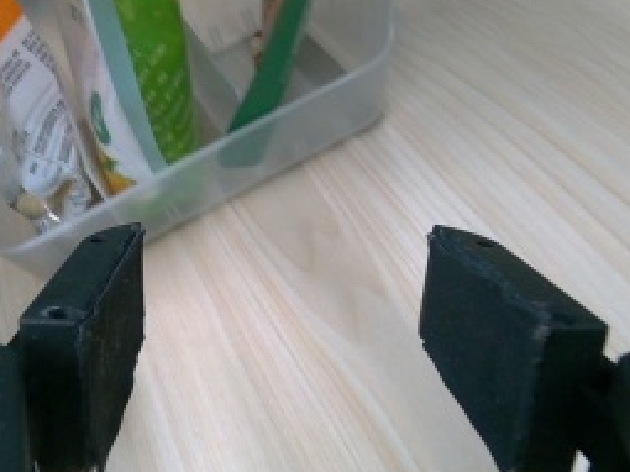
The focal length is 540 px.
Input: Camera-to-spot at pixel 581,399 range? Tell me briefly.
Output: Roughly 3.0 inches.
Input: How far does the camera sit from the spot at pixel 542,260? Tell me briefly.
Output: 9.8 inches.
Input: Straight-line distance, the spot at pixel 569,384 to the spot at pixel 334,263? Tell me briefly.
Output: Roughly 7.4 inches.
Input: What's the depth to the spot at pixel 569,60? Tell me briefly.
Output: Estimated at 12.2 inches.
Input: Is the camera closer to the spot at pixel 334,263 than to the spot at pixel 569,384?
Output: no
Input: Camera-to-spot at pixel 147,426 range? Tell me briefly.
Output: It's roughly 9.1 inches from the lens.
